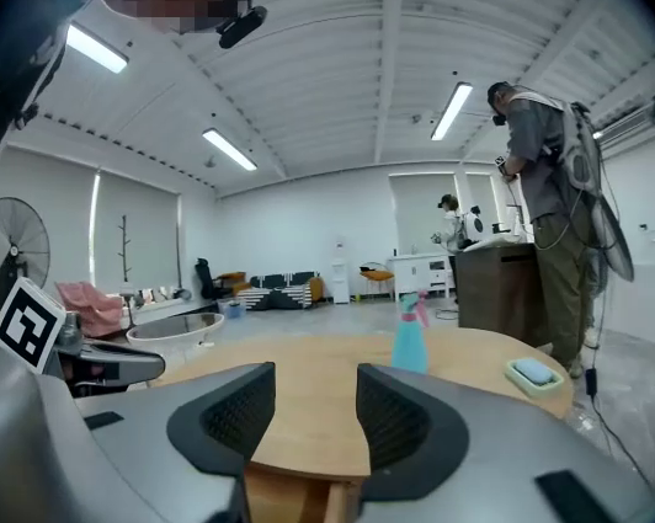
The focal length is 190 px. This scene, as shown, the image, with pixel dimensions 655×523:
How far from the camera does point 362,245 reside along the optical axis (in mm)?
3598

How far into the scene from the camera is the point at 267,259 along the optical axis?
386.0 cm

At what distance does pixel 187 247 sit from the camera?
10.380ft

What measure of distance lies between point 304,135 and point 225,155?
1.45 m

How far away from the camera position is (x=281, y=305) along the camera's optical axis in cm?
312.6

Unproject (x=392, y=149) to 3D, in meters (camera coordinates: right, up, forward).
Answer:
(1.272, 2.203, 3.275)

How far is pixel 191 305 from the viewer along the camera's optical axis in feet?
10.04

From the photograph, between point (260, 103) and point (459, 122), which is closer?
point (260, 103)

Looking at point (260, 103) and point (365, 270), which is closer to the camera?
point (260, 103)

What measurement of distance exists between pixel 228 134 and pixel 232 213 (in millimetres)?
2004

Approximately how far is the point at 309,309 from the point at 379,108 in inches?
125.91

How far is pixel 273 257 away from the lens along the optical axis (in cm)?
384.2

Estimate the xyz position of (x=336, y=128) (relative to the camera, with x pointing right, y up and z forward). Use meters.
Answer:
(0.159, 2.113, 2.620)

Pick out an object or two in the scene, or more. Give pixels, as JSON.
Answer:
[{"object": "drawer", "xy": [291, 519]}]

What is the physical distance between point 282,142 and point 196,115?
1.40 metres

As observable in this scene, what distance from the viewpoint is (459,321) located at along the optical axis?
1171mm

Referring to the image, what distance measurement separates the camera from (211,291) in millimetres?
3201

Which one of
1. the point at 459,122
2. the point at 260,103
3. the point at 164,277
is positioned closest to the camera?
the point at 260,103
